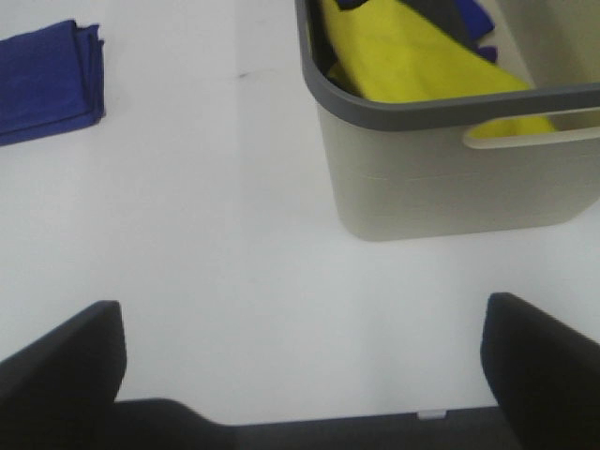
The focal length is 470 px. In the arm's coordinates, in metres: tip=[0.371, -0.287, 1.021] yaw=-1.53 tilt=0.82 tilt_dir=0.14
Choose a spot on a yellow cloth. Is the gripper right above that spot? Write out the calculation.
Yellow cloth: pixel (422, 66)
Going straight down, the gripper lands at: (328, 402)
Gap right in the image ≈ 0.092 m
Gap up in the image ≈ 0.266 m
Image right, in the arm's axes = (cos(yaw), sin(yaw)) = (cos(-1.53), sin(-1.53)) = (0.041, -0.999)
Image up, in the arm's axes = (-sin(yaw), cos(yaw)) = (0.999, 0.041)
Move = gap right · image right + gap up · image up = 0.092 · (0.041, -0.999) + 0.266 · (0.999, 0.041) = (0.270, -0.081) m
Goal = tip + move = (0.371, -0.287) + (0.270, -0.081) = (0.641, -0.368) m
Length of the move = √(0.270² + (-0.081)²) = 0.282 m
Lined up (within 0.02 m)? 0.282 ≥ 0.02, so no
